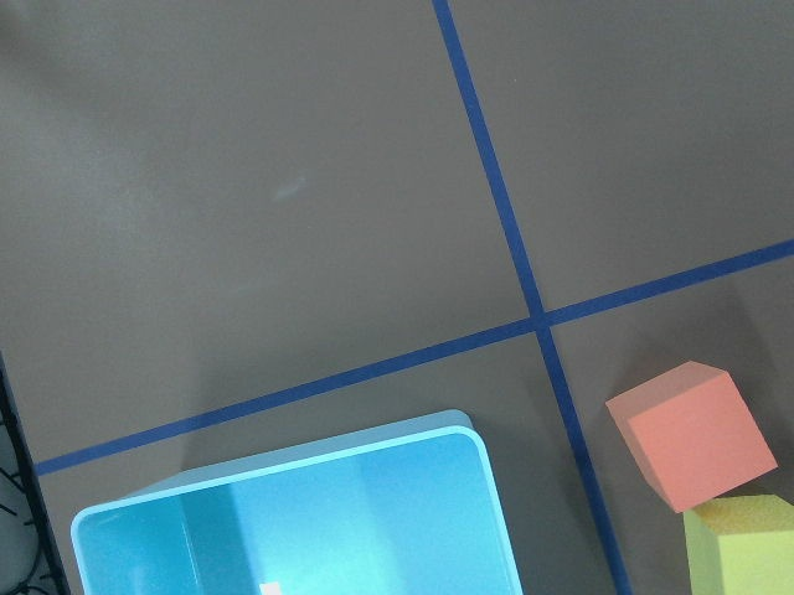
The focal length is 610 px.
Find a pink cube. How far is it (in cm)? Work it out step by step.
Location: (690, 433)
Edge pixels: (661, 375), (722, 492)
Size in the image = √((722 - 661)² + (492 - 375)²) = 132 px
Physical size ≈ 7.6 cm
Distance = focal length · physical size / size in the image = 610 · 7.6 / 132 = 35.1 cm
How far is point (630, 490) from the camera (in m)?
0.400
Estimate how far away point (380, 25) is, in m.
0.422
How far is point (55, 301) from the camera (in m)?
0.449
